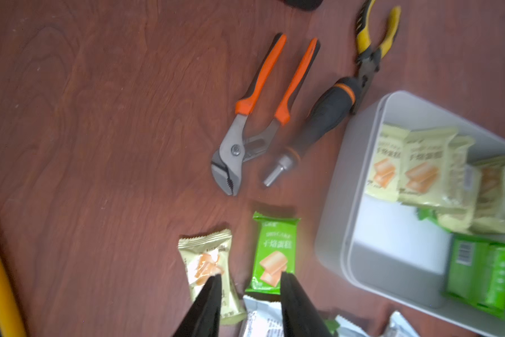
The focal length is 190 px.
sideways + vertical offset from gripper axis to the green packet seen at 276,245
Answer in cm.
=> 2.4cm to the right, 6.1cm down
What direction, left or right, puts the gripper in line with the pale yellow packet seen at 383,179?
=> right
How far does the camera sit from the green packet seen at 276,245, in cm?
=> 19.2cm
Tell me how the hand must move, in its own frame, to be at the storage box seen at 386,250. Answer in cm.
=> 15.9cm to the right, 9.2cm down, 9.8cm forward
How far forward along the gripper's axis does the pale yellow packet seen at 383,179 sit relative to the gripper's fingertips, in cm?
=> 12.6cm
